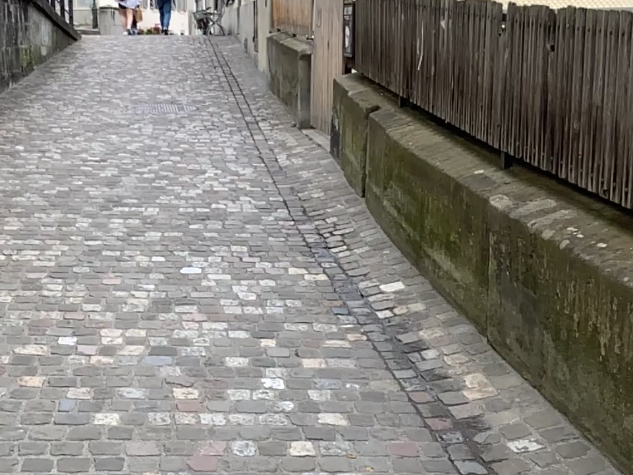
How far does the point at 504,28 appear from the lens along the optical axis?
4.22 meters

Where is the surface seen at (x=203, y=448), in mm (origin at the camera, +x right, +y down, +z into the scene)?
(-339, 634, 3134)

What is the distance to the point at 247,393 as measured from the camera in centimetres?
357

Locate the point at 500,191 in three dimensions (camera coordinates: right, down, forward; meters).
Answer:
(0.69, -0.17, 4.03)

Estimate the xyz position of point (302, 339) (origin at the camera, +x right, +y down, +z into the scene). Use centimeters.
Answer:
(-6, 40, 414)

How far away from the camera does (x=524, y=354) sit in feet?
12.4

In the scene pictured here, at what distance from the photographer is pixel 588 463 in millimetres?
3118

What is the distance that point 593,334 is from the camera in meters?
3.22

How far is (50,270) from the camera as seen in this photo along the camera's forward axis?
489cm

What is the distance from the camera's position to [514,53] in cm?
415

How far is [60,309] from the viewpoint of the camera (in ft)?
14.2

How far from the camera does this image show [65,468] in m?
2.95
